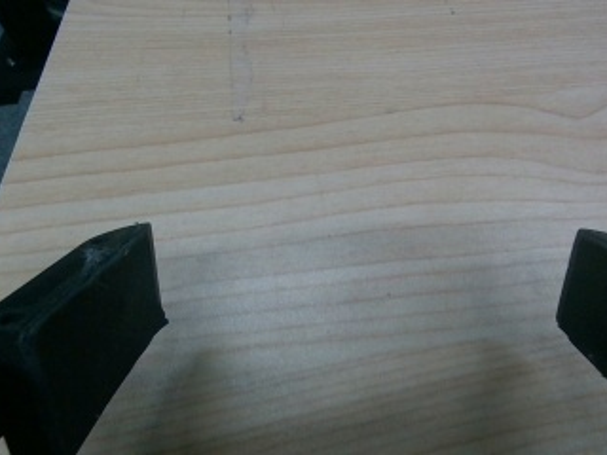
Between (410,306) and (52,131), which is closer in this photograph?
(410,306)

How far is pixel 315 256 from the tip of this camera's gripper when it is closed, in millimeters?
14

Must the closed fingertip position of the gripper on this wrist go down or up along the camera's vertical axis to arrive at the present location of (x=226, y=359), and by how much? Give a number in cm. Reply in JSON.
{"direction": "down", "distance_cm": 2.7}

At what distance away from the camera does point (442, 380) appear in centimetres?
10.0

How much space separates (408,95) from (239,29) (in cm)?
8.2

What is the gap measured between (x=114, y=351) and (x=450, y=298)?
0.270ft

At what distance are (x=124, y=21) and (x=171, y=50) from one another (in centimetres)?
3.5

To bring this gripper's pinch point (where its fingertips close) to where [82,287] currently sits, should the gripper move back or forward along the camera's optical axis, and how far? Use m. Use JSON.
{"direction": "back", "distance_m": 0.047}

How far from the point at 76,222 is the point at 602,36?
212 millimetres

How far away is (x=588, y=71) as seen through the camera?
153 mm

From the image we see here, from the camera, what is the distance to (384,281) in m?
0.12

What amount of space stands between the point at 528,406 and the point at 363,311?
4.5cm

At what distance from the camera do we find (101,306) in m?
0.07

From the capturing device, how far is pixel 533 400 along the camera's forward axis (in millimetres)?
96

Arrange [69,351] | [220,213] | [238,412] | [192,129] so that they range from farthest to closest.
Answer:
[192,129], [220,213], [238,412], [69,351]

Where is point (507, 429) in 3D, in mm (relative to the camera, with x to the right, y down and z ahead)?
(48, 47, 93)

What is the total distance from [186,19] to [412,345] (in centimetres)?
17.0

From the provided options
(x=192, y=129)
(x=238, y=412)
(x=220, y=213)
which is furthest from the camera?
(x=192, y=129)

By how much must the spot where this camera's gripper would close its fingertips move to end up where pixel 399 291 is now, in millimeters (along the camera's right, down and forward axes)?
(12, 10, 0)

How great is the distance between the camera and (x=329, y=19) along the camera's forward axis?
18.1 cm

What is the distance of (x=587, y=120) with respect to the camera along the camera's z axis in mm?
140

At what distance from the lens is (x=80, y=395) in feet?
0.22

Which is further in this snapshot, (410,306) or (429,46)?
(429,46)

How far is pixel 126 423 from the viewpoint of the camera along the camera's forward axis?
3.99 inches

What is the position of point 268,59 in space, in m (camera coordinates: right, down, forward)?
(-0.014, -0.069, 0.169)

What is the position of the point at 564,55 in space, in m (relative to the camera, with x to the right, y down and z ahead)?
(0.104, -0.068, 0.159)

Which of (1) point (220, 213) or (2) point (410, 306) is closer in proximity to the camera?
(2) point (410, 306)
